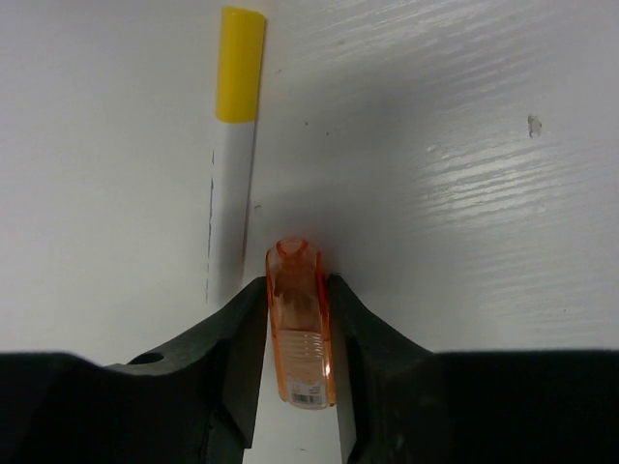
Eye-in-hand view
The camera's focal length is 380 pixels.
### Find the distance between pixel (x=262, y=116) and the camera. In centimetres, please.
12.5cm

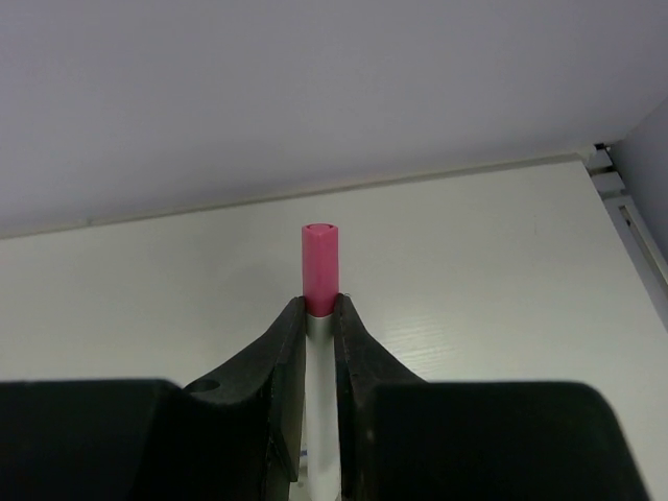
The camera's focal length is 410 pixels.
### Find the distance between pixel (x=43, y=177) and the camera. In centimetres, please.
32.2cm

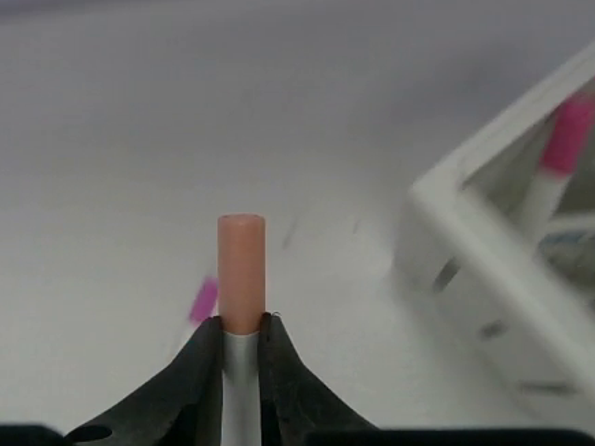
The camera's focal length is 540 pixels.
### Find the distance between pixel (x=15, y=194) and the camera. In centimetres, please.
39.2cm

